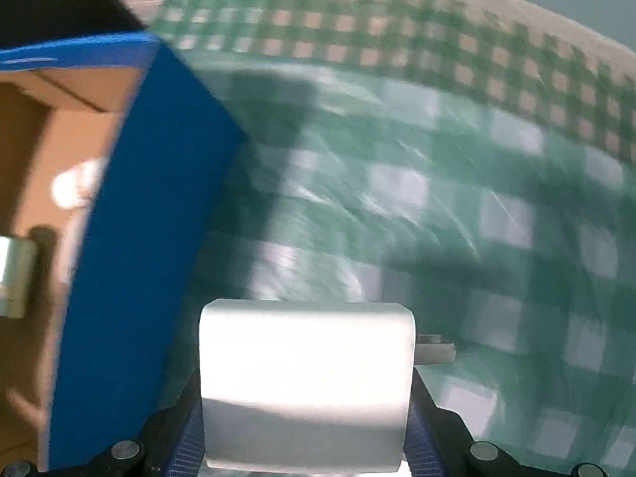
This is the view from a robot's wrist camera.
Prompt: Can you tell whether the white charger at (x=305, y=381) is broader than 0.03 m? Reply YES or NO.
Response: YES

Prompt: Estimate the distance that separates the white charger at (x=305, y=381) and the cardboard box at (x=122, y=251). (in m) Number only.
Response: 0.107

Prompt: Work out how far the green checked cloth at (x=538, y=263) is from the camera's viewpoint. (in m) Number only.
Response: 0.195

